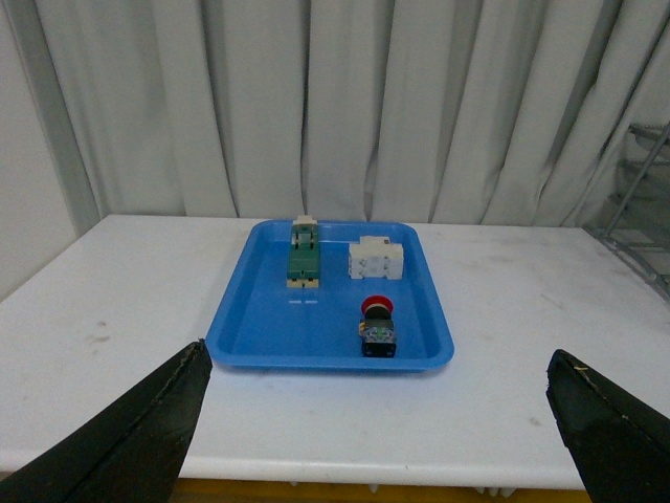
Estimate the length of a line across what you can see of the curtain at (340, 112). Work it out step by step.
True span ≈ 86.5 cm
Edge pixels: (68, 112), (634, 112)
Apparent span = 634 − 68 = 566 px
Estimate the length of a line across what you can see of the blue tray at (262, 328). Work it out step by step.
True span ≈ 25.7 cm
Edge pixels: (225, 293), (438, 298)
Apparent span = √((438 − 225)² + (298 − 293)²) = 213 px
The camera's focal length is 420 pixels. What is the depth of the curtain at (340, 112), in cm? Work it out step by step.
Distance from the camera = focal length × true span / apparent span = 420 × 86.5 / 566 = 64.2 cm
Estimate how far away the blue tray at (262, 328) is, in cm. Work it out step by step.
Distance from the camera = focal length × true span / apparent span = 420 × 25.7 / 213 = 50.7 cm
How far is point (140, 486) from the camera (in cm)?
7.3
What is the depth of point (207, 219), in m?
0.759
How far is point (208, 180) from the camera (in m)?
0.706
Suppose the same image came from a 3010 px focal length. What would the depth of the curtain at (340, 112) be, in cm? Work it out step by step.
Distance from the camera = focal length × true span / apparent span = 3010 × 86.5 / 566 = 460.0 cm
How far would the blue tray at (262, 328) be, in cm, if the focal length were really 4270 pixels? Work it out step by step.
Distance from the camera = focal length × true span / apparent span = 4270 × 25.7 / 213 = 515.2 cm
